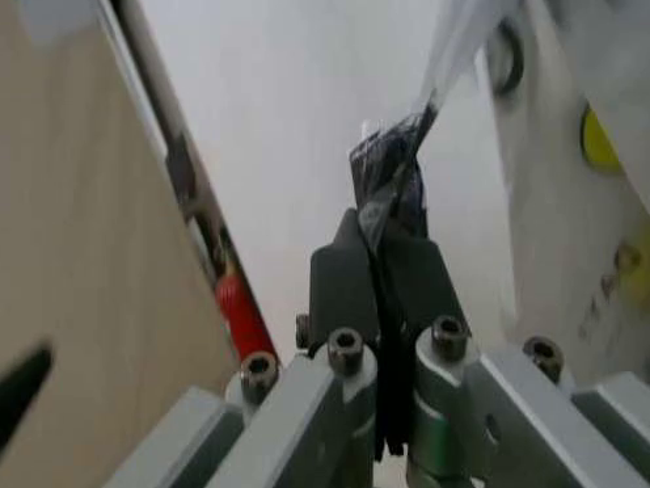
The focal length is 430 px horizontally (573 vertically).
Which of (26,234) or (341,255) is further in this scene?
(26,234)

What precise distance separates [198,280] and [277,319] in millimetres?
1270

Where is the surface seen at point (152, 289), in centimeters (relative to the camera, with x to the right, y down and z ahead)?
(-79.4, 15.4, 195.4)

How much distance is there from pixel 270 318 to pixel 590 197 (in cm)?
69.5

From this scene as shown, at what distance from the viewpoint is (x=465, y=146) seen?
421 millimetres

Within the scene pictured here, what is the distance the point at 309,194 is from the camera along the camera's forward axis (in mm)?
651

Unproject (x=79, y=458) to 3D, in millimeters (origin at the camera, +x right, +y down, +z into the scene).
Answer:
(-1011, 660, 1747)

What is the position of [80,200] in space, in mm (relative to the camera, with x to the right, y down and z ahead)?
(-1034, -140, 1777)

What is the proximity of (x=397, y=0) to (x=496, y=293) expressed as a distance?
24.9 cm

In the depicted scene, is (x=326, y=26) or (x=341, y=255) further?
(x=326, y=26)

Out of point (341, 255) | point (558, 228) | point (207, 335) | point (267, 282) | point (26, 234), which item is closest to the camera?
point (341, 255)

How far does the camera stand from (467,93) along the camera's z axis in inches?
15.76

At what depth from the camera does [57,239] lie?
68.31 inches

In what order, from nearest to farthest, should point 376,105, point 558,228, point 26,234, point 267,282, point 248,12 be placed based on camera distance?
point 558,228 → point 376,105 → point 248,12 → point 267,282 → point 26,234

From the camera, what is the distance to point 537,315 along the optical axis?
37.5cm

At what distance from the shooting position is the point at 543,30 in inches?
12.50

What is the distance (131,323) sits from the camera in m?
1.90

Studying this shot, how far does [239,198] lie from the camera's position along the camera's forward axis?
83.6cm

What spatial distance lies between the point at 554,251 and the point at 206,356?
1.91m

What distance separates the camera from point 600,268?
1.031 feet

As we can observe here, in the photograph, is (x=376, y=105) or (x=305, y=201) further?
(x=305, y=201)

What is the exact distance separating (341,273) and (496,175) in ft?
1.11

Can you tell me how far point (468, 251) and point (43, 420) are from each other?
72.32 inches
